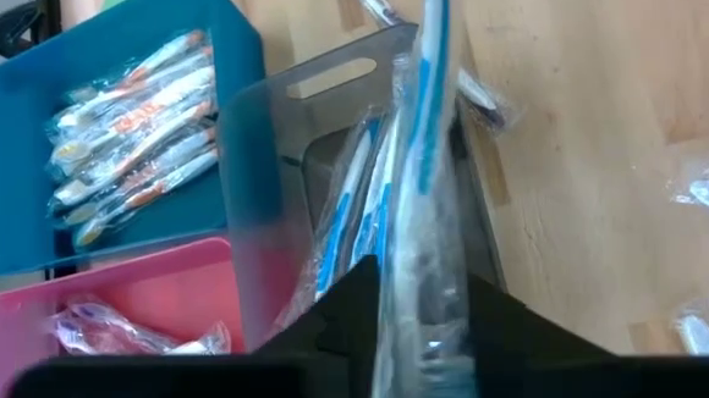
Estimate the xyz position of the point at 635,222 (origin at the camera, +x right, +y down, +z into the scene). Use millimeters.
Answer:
(157, 13, 213)

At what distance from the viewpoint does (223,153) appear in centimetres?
23.6

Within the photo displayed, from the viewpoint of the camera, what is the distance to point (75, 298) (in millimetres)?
361

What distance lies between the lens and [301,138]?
0.31m

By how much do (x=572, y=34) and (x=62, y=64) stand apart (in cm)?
41.1

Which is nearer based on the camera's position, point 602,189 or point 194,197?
point 602,189

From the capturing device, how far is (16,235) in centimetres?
35.2

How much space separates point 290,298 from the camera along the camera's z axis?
24.9 cm

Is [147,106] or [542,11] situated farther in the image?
[147,106]

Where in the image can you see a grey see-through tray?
[281, 164]

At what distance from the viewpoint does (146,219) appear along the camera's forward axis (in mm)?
355

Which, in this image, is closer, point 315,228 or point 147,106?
point 315,228

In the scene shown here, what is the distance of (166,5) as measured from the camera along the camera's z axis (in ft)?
1.00

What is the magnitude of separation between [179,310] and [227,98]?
0.606ft

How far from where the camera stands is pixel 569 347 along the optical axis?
0.192ft

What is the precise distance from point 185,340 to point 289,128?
0.19 m

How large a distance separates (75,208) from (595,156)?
1.387 ft

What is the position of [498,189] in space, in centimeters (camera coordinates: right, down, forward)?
(9.0, -0.6, 24.5)
